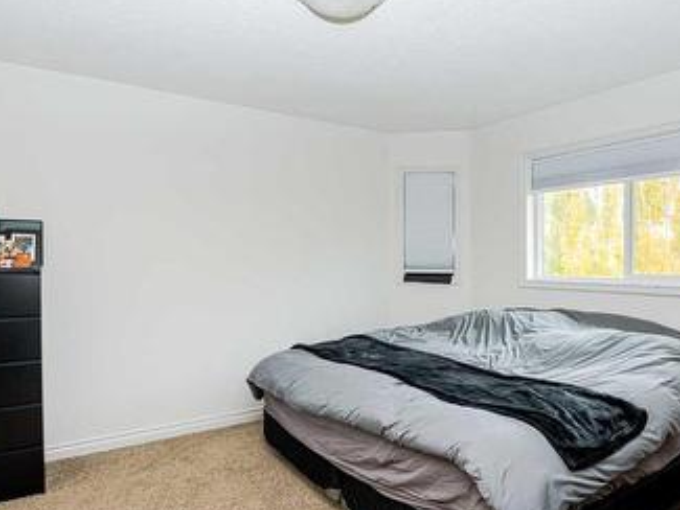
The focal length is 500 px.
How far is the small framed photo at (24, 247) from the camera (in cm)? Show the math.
Edge pixels: (24, 232), (24, 267)
Physical span: about 19.7 cm
Span in the image = 267 - 232 = 35 px
Distance = focal length * physical span / span in the image = 500 * 19.7 / 35 = 281.4 cm
